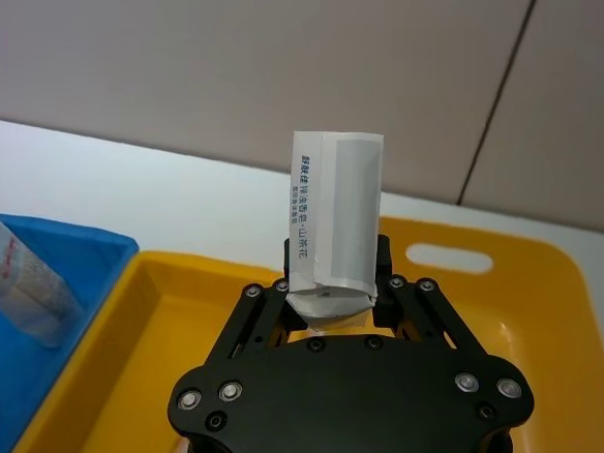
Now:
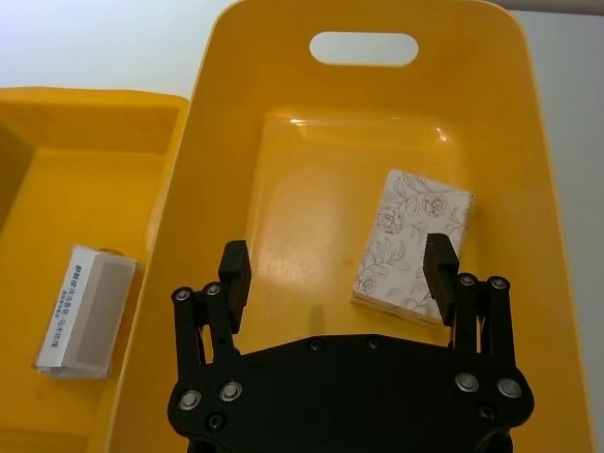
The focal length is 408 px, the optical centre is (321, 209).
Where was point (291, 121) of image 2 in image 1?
hidden
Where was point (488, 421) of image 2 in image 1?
on the gripper
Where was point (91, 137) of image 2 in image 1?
[214, 298]
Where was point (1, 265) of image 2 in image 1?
[121, 405]
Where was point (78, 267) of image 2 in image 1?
hidden
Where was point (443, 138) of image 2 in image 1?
[506, 329]
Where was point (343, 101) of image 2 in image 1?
hidden
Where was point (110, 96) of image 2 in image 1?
[246, 274]
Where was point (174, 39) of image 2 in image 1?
[278, 216]
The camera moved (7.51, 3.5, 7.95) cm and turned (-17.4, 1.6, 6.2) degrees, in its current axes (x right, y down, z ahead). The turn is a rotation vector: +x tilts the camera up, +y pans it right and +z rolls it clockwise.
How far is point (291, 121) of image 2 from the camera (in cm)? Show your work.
In image 1: hidden, so can't triangulate
Depth: about 36.0 cm
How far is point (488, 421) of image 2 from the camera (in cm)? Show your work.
In image 1: it moves with the camera, so can't triangulate
Depth: about 9.9 cm
